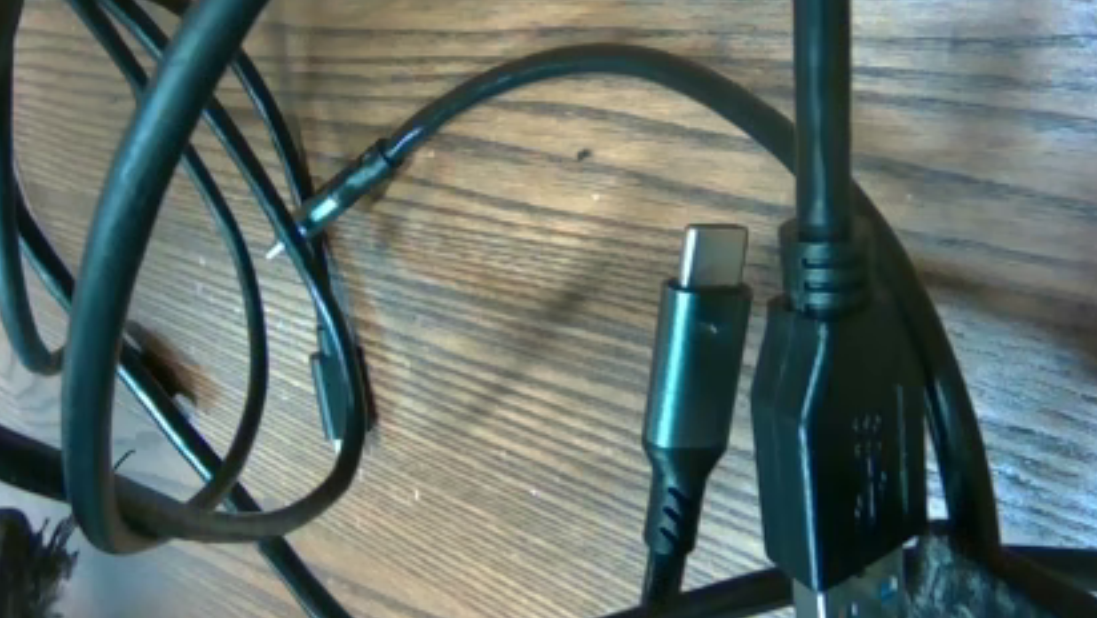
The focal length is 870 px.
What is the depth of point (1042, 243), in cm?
10.9
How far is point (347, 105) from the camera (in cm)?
19.4
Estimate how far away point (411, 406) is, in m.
0.210
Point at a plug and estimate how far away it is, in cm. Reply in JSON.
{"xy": [837, 384], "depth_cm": 8.4}
